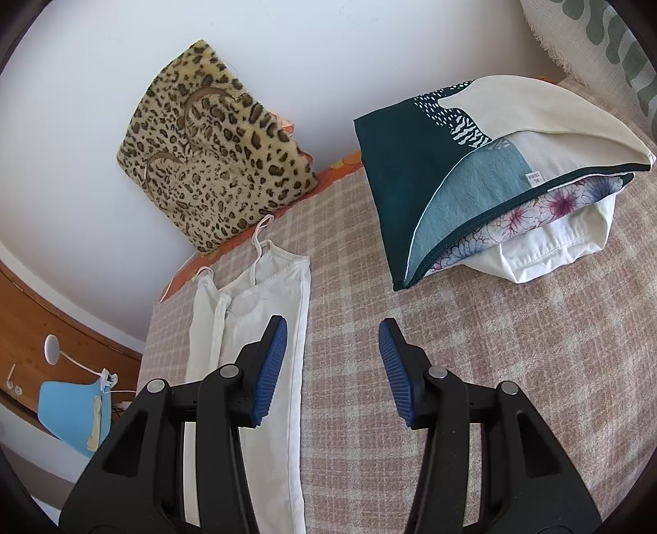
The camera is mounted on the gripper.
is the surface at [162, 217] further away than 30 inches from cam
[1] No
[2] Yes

1

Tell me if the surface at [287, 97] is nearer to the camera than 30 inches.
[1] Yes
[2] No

1

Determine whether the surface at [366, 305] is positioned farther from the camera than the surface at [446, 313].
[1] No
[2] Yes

2

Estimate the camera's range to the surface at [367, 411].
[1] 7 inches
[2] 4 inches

1

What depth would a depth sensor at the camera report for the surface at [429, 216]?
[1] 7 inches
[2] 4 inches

1

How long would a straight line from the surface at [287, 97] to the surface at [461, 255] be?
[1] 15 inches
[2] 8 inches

1

